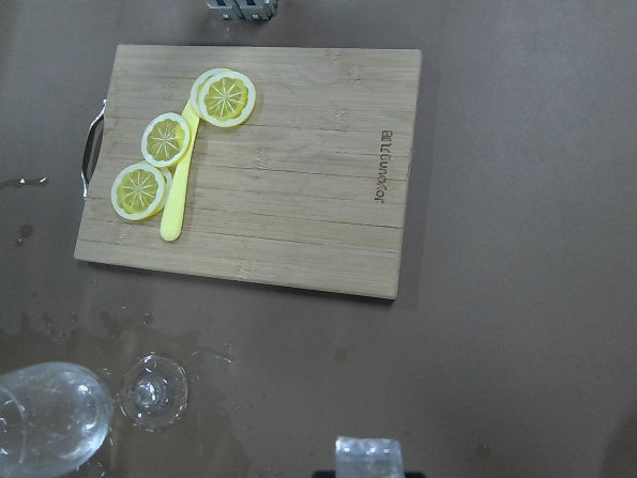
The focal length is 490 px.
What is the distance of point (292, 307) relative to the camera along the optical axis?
18.58 inches

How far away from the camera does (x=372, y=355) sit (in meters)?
0.449

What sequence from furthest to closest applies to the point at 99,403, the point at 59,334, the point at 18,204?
the point at 18,204
the point at 59,334
the point at 99,403

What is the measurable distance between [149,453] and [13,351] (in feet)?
0.619

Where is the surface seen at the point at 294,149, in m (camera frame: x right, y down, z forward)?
(-0.023, -0.088, 0.480)

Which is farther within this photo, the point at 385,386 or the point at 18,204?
the point at 18,204

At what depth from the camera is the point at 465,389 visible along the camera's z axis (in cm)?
42.8

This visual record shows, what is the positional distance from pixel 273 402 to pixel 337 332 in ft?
0.289

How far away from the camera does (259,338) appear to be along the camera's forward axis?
47.4cm

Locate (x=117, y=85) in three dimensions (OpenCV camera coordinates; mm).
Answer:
(-217, -166, 535)

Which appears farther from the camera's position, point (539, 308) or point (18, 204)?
point (18, 204)

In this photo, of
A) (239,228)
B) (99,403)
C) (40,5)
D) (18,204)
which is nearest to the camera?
(99,403)

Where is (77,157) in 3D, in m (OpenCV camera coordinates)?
(-0.266, -0.090, 0.550)

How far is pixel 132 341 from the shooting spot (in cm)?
50.1

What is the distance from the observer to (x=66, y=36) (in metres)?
0.580

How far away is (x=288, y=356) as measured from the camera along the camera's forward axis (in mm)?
465

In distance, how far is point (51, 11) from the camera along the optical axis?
0.590 m

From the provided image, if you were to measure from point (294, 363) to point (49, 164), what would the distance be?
0.355 metres

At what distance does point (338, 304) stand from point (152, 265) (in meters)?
0.188

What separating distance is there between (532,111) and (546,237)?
119mm

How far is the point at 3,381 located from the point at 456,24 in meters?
0.480

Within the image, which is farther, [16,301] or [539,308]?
[16,301]

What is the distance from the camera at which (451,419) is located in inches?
16.78
